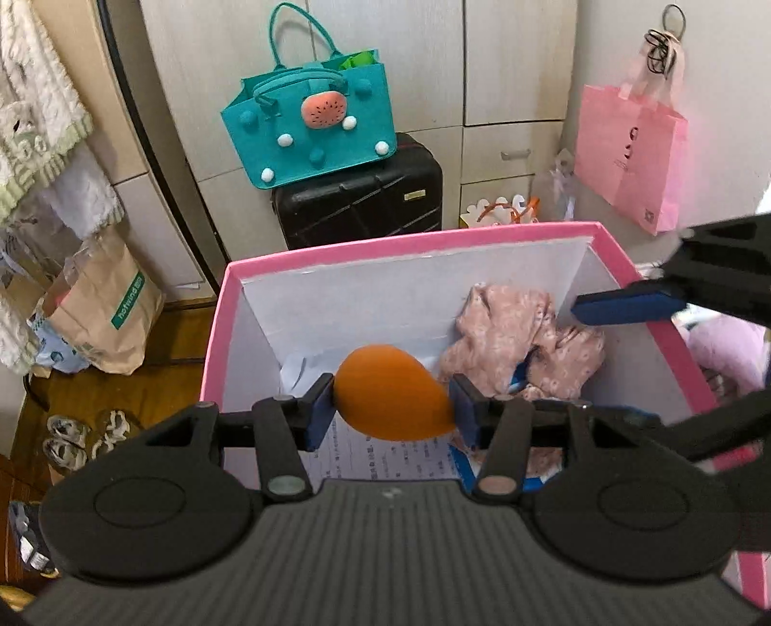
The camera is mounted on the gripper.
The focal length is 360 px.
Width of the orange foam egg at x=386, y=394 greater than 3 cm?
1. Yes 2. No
1
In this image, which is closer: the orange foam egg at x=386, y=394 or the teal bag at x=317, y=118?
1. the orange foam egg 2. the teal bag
1
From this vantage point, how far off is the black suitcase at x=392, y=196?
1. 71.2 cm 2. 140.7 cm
1
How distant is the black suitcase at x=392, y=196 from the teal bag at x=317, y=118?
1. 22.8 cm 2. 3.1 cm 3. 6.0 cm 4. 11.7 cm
1
